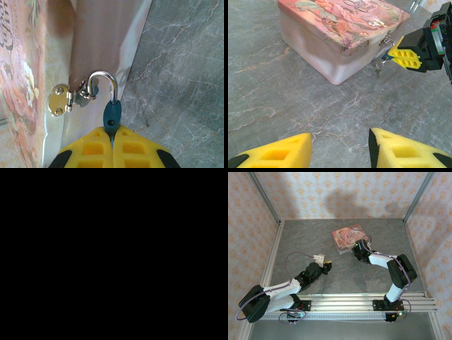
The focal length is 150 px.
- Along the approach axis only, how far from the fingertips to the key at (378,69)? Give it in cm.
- 24.4 cm
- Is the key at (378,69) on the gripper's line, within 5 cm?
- no
